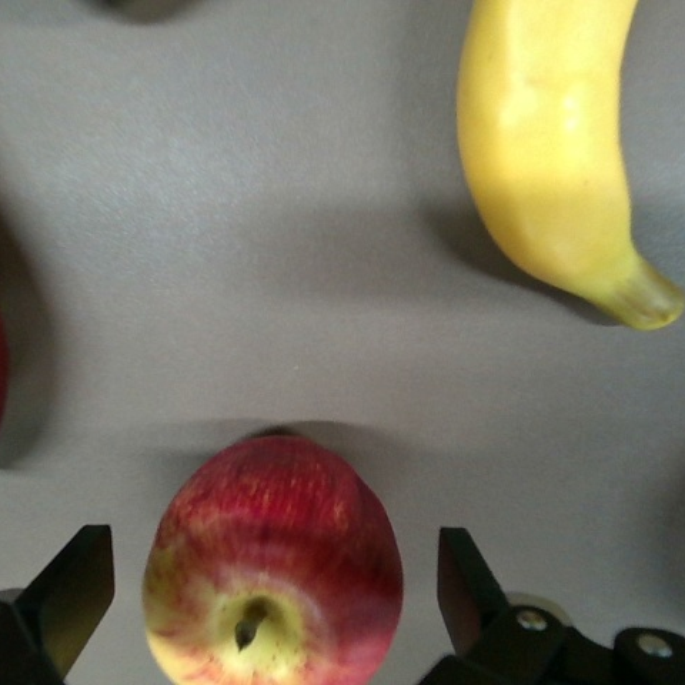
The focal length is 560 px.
[INFO] distance, fingertips to the apple near 273,564: 0.034 m
